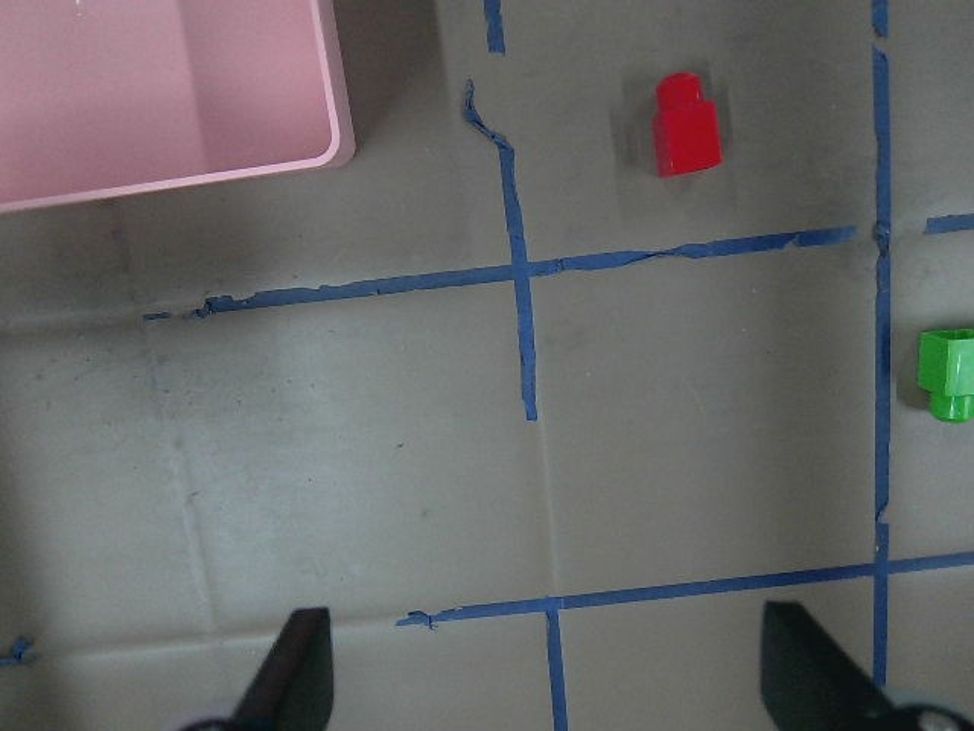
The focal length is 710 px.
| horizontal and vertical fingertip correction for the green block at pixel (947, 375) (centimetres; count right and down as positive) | 27.8, -1.9 |
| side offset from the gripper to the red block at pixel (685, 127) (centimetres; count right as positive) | 10.3 |
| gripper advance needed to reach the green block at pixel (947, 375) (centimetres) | 29.4 |
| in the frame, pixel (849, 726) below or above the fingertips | below |
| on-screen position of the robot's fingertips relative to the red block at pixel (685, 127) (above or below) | below |
